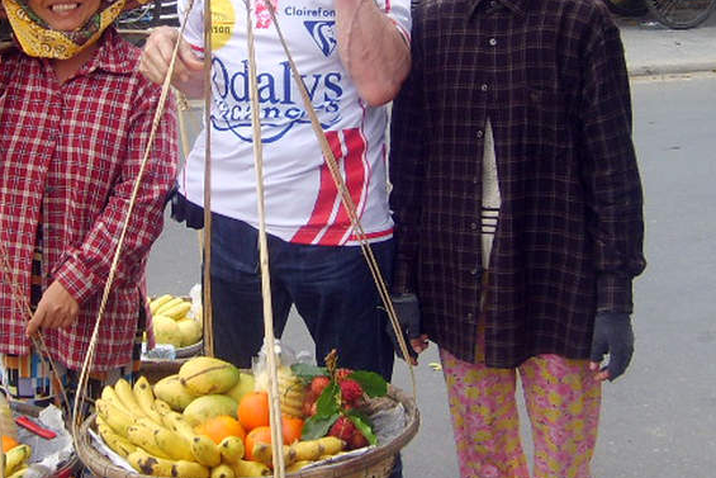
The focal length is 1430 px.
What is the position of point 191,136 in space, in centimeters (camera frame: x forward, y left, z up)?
(809, 94, 58)

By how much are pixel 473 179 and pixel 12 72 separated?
1072 mm

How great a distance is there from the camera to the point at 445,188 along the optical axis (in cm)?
300

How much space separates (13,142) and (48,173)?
4.2 inches

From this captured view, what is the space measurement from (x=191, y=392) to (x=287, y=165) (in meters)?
0.51

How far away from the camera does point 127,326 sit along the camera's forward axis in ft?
10.6

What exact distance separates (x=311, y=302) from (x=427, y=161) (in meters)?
0.39

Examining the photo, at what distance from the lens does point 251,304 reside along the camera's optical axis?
10.3 ft

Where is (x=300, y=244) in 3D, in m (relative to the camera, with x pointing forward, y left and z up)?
(2.98, 0.12, -0.01)

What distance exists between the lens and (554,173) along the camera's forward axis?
9.61 feet

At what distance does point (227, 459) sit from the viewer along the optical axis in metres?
2.67

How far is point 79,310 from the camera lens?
3146 mm

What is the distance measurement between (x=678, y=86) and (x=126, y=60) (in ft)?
26.0

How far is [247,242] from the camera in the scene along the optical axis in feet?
9.97

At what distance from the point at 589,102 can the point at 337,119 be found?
505 millimetres

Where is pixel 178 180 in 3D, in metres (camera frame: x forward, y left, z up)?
(3.26, 0.41, 0.13)

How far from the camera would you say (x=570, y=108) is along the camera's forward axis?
2902 millimetres

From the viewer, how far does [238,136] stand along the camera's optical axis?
9.79 ft
